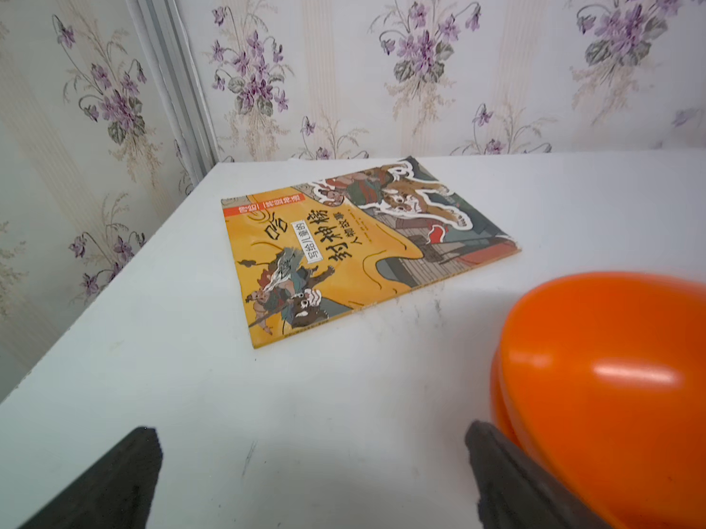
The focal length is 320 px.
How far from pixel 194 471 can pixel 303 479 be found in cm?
6.0

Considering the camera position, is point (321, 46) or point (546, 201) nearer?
point (546, 201)

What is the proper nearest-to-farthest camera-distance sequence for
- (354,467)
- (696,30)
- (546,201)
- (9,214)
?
1. (354,467)
2. (9,214)
3. (546,201)
4. (696,30)

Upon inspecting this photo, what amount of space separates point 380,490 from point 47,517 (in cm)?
14.1

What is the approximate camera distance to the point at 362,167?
425 mm

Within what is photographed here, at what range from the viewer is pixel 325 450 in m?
0.177

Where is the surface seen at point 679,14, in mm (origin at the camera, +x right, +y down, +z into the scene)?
(333, -243, 372)

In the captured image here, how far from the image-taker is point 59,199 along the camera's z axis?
11.10 inches

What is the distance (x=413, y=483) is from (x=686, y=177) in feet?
1.337

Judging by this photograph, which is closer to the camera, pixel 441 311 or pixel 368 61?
pixel 441 311

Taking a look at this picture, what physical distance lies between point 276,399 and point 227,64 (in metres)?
0.434

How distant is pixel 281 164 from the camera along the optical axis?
1.477 feet

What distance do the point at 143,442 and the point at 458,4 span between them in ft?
1.550

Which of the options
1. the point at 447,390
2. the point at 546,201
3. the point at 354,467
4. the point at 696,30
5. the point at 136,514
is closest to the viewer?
the point at 136,514

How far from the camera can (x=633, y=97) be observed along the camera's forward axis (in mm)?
417

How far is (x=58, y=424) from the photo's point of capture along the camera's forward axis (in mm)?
185

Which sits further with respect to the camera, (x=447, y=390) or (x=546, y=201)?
(x=546, y=201)

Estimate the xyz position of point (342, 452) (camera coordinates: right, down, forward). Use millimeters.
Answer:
(-7, 94, 176)

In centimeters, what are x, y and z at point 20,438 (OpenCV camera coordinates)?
(-20.8, 10.3, 17.9)

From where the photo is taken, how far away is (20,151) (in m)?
0.246

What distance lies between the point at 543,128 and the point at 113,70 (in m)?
0.530

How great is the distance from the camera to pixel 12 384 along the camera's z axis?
0.246 metres

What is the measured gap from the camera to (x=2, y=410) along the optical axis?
0.630 feet
